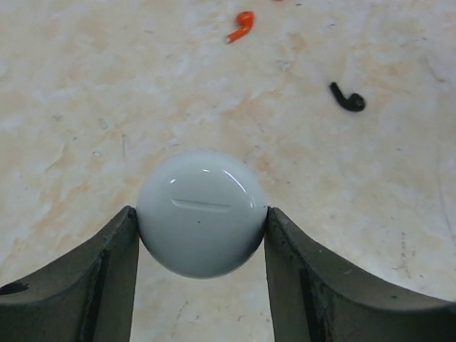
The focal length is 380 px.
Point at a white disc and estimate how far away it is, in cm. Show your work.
Location: (202, 207)
Endpoints: (137, 214), (266, 214)
Apparent size = 266 − 137 = 129 px
Actual size ≈ 4.6 cm
Distance = focal length × actual size / apparent size = 380 × 4.6 / 129 = 13.6 cm
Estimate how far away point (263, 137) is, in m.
0.292
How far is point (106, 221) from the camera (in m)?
0.277
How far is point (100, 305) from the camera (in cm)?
8.6
